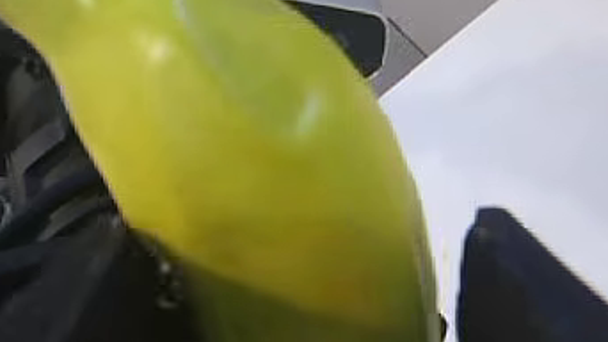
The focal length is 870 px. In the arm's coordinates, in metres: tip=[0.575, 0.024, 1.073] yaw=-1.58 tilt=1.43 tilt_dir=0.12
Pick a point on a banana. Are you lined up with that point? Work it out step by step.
Banana: pixel (246, 191)
Spot straight below the gripper: (291, 235)
Gap right in the picture ≈ 0.007 m (measured parallel to the ground, though from here the point appears left of the landing spot)
Gap up in the picture ≈ -0.009 m (measured parallel to the ground, though from here the point appears above the landing spot)
Picture right, in the arm's axes = (cos(yaw), sin(yaw)) = (cos(-1.58), sin(-1.58)) = (-0.009, -1.000)
Picture up, in the arm's axes = (-sin(yaw), cos(yaw)) = (1.000, -0.009)
Move = gap right × picture right + gap up × picture up = 0.007 × (-0.009, -1.000) + (-0.009) × (1.000, -0.009) = (-0.009, -0.007) m
Target = tip + move = (0.575, 0.024) + (-0.009, -0.007) = (0.566, 0.017) m
Distance to move = √((-0.009)² + (-0.007)²) = 0.011 m
Lined up (within 0.02 m)? 0.011 < 0.02, so yes
